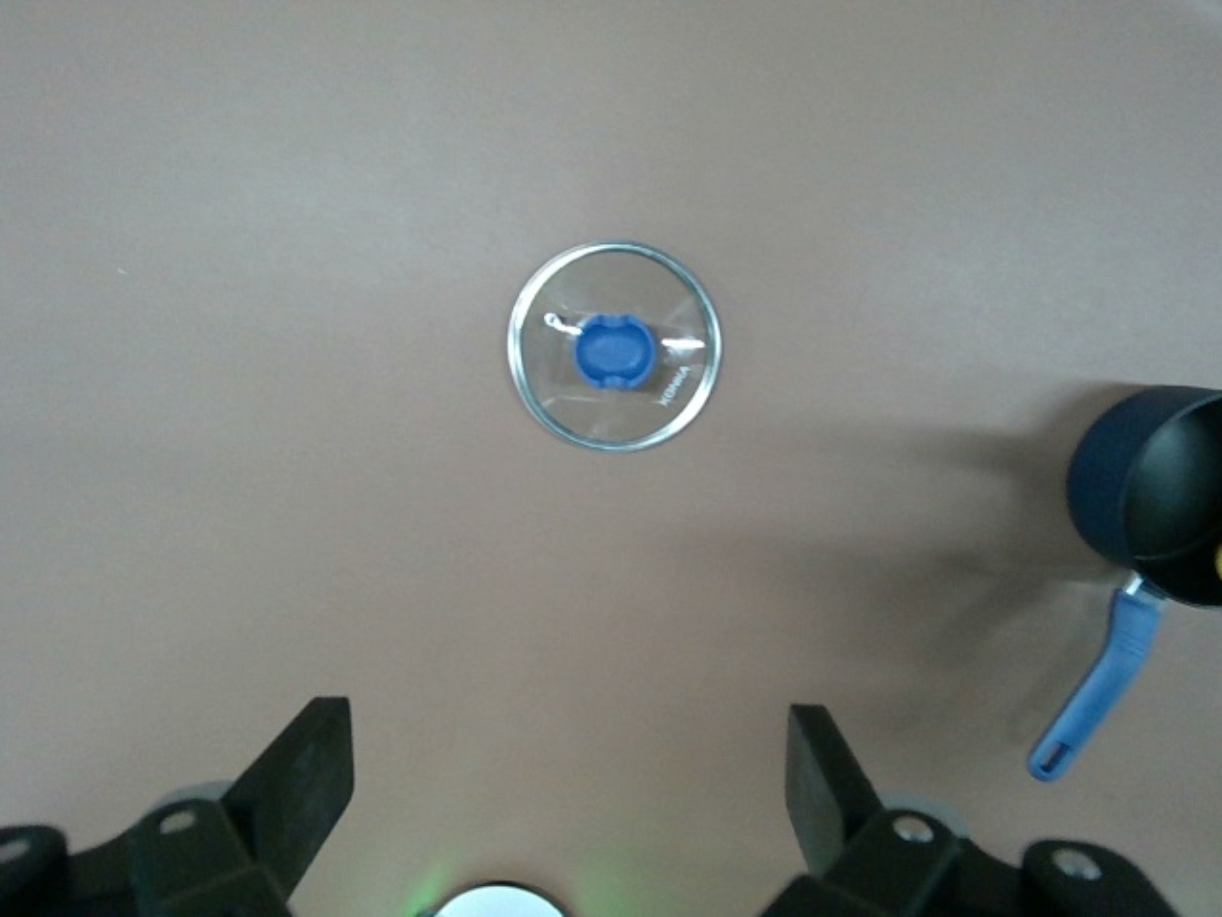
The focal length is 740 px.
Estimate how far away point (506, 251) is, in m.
0.60
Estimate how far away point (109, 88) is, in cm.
58.4
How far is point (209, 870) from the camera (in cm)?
9.2
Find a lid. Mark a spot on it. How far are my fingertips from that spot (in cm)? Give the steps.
Where the fingertips would meet: at (570, 746), depth ≈ 16.4 cm
Lid: at (613, 325), depth ≈ 55.9 cm
Ahead = object depth − fingertip depth = 55.9 − 16.4 = 39.5 cm
Right of the fingertips ≈ 0.8 cm
Down from the fingertips ≈ -16.8 cm
Total distance = √(ahead² + right² + down²) = √(39.5² + 0.8² + (-16.8)²) = 42.9 cm
